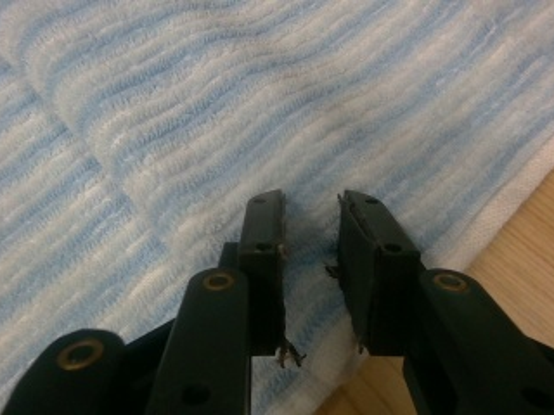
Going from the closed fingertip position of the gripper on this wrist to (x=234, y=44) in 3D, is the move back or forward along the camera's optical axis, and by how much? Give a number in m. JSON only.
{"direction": "forward", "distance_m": 0.027}

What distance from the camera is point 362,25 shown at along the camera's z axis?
0.142m

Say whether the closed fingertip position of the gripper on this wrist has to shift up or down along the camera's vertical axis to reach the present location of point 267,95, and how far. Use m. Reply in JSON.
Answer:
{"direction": "up", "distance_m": 0.042}

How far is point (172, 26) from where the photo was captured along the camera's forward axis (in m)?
0.139

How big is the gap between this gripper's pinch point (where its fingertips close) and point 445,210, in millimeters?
45

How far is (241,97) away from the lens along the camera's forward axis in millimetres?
115

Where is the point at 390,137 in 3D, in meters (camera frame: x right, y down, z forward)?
(0.038, -0.024, 0.127)

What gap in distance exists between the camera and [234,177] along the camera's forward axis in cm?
10.5

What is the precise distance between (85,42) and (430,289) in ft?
0.421

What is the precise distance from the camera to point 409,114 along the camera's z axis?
12.9cm

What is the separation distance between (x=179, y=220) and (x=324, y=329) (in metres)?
0.046

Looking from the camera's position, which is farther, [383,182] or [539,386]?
[383,182]

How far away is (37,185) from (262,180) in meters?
0.064

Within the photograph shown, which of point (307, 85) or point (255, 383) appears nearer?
point (255, 383)

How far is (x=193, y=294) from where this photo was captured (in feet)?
0.226

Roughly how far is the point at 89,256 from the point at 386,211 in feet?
0.241

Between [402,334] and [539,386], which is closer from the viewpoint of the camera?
[539,386]

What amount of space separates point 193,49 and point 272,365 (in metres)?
0.105

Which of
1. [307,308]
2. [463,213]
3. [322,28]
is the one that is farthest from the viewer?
[322,28]

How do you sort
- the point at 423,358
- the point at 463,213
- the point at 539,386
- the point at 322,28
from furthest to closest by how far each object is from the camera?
the point at 322,28, the point at 463,213, the point at 423,358, the point at 539,386

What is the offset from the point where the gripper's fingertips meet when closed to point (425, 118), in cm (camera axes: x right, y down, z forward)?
(4.3, -3.7, 1.6)

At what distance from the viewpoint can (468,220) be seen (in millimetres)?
117

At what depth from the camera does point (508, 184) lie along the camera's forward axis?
12.0 cm

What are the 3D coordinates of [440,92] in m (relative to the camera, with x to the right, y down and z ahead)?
(0.058, -0.041, 0.132)

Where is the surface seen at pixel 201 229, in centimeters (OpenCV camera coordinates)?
(-2.0, 0.6, 9.8)

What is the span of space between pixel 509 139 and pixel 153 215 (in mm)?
116

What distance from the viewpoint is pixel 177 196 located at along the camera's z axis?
101 millimetres
